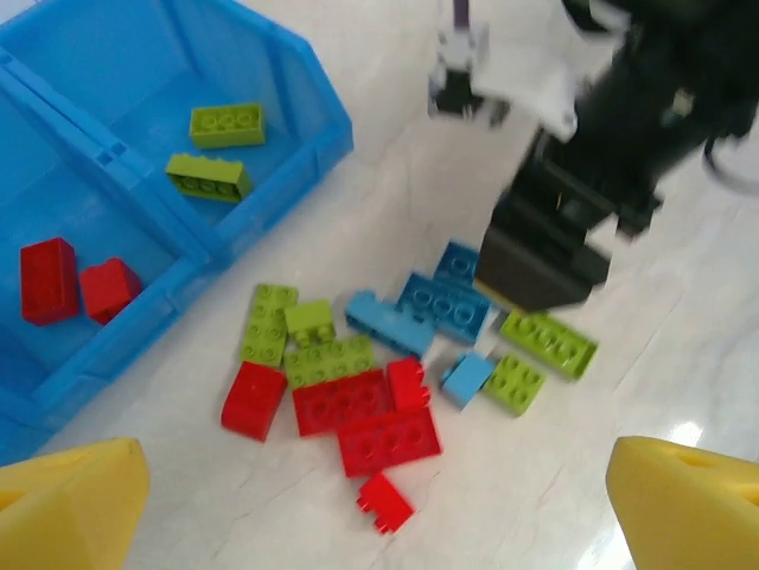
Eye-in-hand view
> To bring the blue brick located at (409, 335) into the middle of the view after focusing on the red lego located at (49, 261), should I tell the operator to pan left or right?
right
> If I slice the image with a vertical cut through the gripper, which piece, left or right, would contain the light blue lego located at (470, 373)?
right
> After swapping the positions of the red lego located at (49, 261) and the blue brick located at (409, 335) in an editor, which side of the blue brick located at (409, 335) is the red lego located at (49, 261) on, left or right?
right
